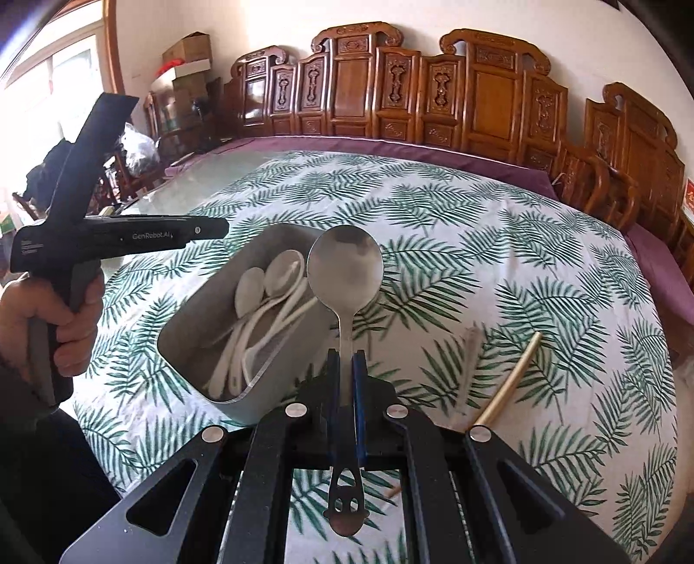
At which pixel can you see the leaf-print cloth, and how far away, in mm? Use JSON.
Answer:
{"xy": [499, 243], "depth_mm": 342}

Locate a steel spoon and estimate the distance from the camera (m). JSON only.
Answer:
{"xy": [345, 269], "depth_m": 0.144}

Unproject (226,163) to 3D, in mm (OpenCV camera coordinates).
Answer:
(-378, -409, 716)

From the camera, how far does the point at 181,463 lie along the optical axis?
5.0 centimetres

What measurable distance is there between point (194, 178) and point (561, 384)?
0.933 m

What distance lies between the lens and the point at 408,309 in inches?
10.75

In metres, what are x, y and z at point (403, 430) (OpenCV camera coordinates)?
(0.017, 0.040, 0.070)

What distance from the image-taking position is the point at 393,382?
21.9cm

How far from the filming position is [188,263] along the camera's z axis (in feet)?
1.179

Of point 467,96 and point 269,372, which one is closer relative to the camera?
point 269,372

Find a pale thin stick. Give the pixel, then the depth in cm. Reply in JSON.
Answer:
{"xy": [467, 347], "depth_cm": 23.5}

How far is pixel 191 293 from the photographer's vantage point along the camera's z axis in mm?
313

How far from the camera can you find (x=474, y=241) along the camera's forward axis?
0.347m

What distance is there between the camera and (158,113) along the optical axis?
1.189 meters

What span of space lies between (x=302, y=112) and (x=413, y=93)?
63.3 cm

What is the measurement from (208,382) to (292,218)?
0.290 m

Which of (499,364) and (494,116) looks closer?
(499,364)

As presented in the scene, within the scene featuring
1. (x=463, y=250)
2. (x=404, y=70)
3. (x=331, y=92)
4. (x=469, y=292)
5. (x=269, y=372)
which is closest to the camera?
(x=269, y=372)

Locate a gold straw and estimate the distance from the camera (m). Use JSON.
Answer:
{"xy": [512, 378], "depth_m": 0.195}

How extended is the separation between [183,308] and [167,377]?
0.081 m

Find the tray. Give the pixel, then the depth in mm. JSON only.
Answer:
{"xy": [195, 313], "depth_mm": 238}

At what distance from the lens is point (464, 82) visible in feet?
2.651
